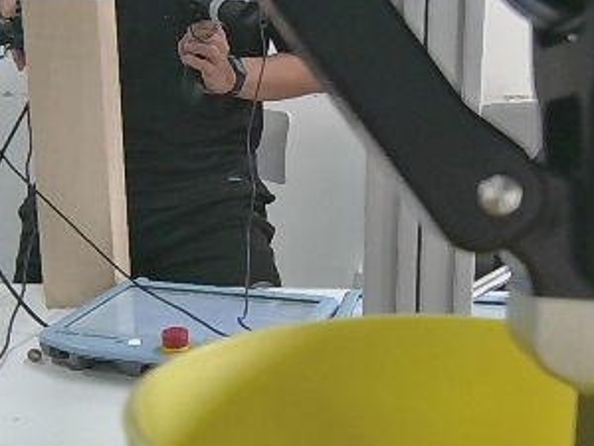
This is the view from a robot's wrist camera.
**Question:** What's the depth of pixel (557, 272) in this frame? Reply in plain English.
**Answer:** Close to 5.9 inches.

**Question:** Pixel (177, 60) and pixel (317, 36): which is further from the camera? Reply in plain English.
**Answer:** Pixel (177, 60) is farther.

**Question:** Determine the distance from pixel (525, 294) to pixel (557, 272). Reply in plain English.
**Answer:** The distance is about 0.3 inches.

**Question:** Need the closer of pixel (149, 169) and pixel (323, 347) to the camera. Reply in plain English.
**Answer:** Pixel (323, 347) is nearer the lens.

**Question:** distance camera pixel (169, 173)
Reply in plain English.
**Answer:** Pixel (169, 173) sits about 57.1 inches away.

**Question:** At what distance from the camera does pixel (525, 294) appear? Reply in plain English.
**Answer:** It's about 6.0 inches away.

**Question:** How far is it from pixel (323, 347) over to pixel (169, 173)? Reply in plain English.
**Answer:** That's roughly 51.3 inches.

